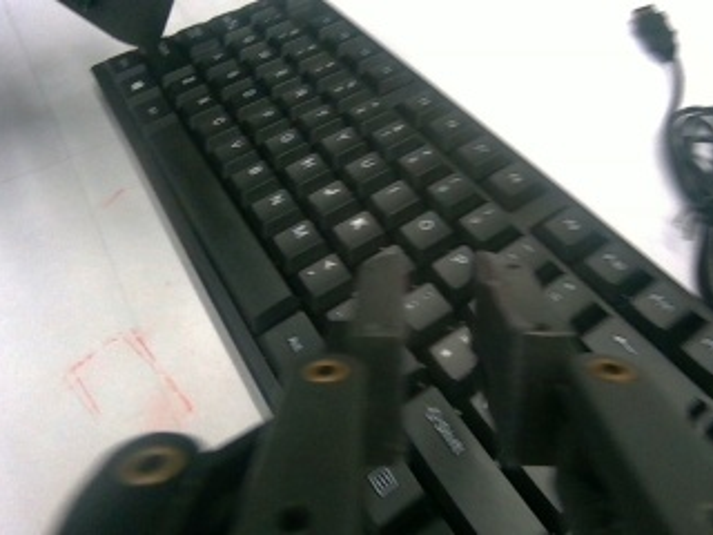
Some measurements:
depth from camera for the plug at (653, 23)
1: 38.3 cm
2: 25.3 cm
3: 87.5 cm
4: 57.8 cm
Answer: 2: 25.3 cm
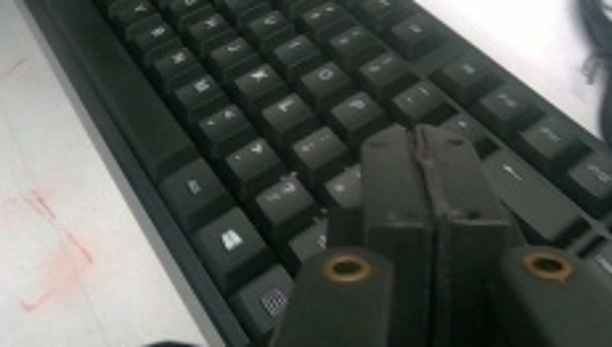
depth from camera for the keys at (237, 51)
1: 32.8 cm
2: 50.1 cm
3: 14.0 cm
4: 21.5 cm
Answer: 4: 21.5 cm
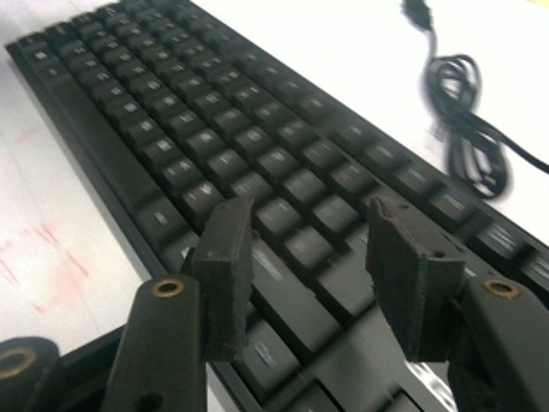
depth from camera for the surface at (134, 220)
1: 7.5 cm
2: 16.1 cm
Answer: 2: 16.1 cm
